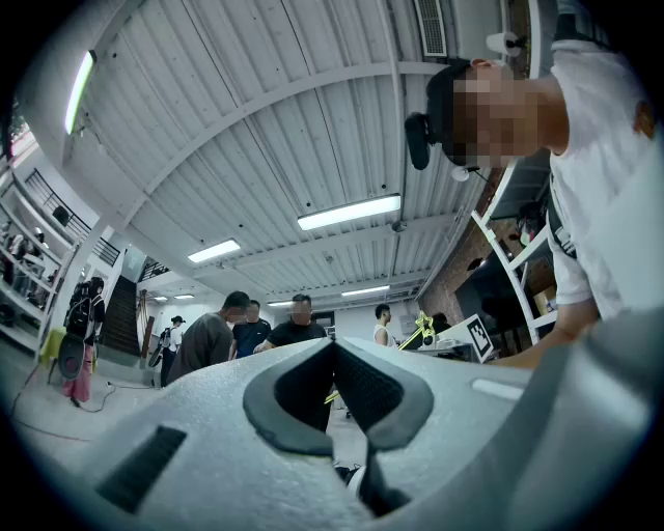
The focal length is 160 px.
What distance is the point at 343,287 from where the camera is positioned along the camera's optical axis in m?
4.34

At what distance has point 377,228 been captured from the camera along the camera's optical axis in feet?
8.24

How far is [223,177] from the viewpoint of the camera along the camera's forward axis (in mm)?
1603

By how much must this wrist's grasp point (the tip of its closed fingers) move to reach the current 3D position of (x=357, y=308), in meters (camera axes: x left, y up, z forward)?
(-0.752, -1.325, 4.605)

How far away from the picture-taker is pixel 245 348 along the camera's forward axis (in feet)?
5.51

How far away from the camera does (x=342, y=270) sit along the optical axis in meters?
3.76

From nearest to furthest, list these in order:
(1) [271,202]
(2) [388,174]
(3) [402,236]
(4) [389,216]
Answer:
(2) [388,174] → (1) [271,202] → (4) [389,216] → (3) [402,236]

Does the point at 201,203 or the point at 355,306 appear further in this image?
the point at 355,306

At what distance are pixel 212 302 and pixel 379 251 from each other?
5093mm

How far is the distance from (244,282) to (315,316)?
2343 mm

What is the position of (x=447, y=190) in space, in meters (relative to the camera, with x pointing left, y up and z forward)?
(-1.738, 1.121, 1.934)

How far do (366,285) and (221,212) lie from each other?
3699 millimetres

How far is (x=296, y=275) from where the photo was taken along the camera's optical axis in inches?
151.26

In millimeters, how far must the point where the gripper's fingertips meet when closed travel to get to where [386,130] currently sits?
1988

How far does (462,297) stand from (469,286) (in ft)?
0.80

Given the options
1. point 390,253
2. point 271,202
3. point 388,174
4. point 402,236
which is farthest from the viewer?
point 390,253

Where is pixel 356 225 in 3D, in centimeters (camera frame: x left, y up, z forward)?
(-38.7, 63.6, 251.8)

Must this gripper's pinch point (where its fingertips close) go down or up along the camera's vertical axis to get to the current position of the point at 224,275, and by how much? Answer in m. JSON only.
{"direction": "down", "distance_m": 0.235}

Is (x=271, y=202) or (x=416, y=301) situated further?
(x=416, y=301)

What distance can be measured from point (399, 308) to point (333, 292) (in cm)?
224.0

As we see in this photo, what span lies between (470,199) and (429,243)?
1.44 m

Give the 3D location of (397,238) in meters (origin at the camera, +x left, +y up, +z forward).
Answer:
(-1.248, 0.503, 2.859)

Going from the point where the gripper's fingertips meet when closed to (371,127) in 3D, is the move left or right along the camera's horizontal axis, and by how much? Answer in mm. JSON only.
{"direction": "right", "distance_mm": 397}

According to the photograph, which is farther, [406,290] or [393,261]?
[406,290]

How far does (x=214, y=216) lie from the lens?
2080mm

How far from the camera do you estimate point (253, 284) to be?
4039 mm

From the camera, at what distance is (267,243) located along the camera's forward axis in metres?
2.72
